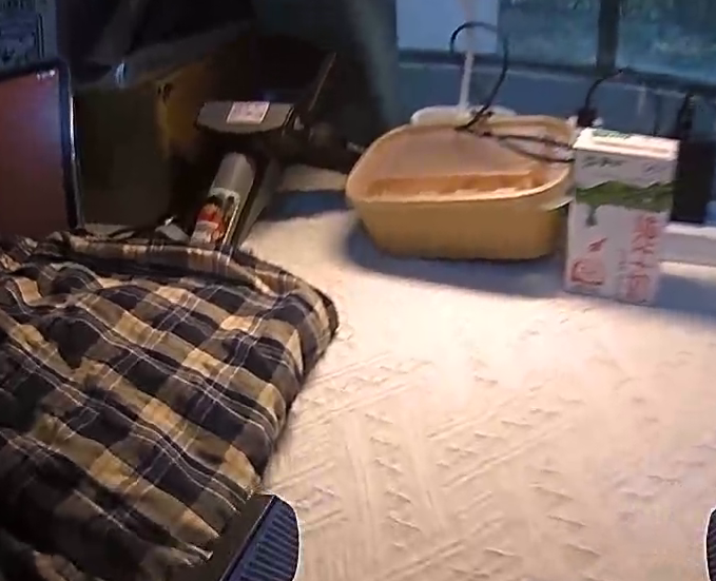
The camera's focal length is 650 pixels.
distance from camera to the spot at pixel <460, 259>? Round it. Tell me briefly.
Approximately 48 cm.

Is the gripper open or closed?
The gripper is open.

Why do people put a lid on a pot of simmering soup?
A lid keeps in heat and slows the loss of water as steam.

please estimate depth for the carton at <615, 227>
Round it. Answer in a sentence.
That's 40 cm.

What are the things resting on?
A pale, textured cloth surface

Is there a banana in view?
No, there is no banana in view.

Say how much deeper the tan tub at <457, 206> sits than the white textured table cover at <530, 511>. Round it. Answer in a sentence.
That's about 15 cm.

